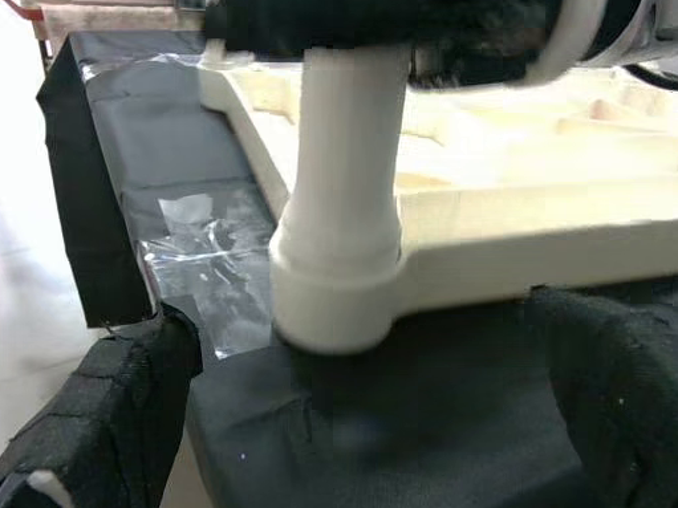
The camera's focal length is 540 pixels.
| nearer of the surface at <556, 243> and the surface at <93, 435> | the surface at <93, 435> |
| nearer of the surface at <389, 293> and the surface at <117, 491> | the surface at <117, 491> |
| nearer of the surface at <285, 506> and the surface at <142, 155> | the surface at <285, 506> |
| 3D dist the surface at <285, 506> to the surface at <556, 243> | 150 mm |
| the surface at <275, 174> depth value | 306 mm |
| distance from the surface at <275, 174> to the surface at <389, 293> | 122 mm |
